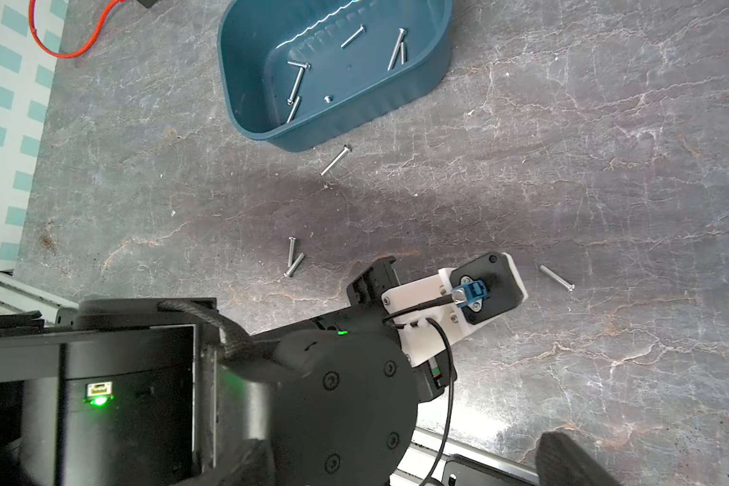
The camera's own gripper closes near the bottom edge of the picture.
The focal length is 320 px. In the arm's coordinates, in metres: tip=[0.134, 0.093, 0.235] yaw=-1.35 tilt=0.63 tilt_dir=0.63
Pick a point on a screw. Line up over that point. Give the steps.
Screw: pixel (402, 31)
Spot straight below the gripper: (471, 361)
Gap right in the picture: about -0.065 m
Gap up in the picture: about 0.325 m
Picture right, in the arm's axes = (cos(yaw), sin(yaw)) = (cos(-1.35), sin(-1.35)) = (0.219, -0.976)
Picture up, in the arm's axes = (-sin(yaw), cos(yaw)) = (0.976, 0.219)
Move = gap right * picture right + gap up * picture up = -0.065 * (0.219, -0.976) + 0.325 * (0.976, 0.219) = (0.303, 0.135) m
Target = tip + move = (0.134, 0.093) + (0.303, 0.135) = (0.437, 0.228) m
Distance to move = sqrt(0.303^2 + 0.135^2) = 0.332 m
Lined up before the move (within 0.02 m)? 0.332 >= 0.02, so no
